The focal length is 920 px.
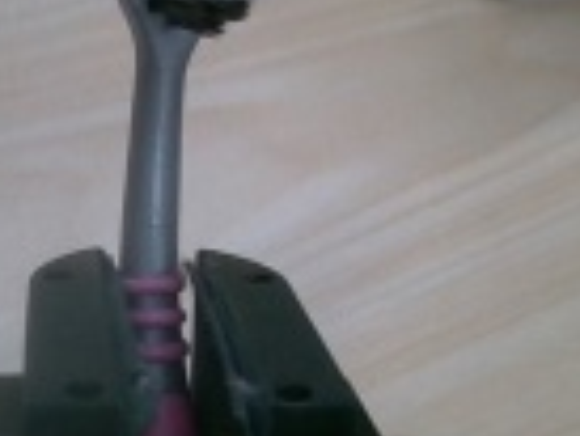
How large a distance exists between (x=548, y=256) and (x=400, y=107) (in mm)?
49

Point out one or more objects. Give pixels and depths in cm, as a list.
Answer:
- grey toothbrush (154, 162): 10.4 cm

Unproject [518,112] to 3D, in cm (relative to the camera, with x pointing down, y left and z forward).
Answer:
(-2.6, -5.4, 24.8)

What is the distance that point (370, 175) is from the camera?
22.6cm

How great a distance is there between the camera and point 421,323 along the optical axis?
21.7cm

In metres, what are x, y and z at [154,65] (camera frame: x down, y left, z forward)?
(-0.017, 0.015, 0.102)

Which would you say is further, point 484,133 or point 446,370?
point 484,133

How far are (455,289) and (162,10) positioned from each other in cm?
14.0

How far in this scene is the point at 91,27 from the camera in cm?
21.3

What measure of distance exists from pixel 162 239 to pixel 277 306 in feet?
0.056

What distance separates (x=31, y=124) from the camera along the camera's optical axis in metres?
0.198

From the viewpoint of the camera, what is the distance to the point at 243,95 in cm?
22.1

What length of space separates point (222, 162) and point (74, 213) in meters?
0.037

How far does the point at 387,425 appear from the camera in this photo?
20.5cm

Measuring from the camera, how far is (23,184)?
0.633ft

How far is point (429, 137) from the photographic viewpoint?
0.235 meters

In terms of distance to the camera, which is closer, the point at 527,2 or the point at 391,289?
the point at 391,289
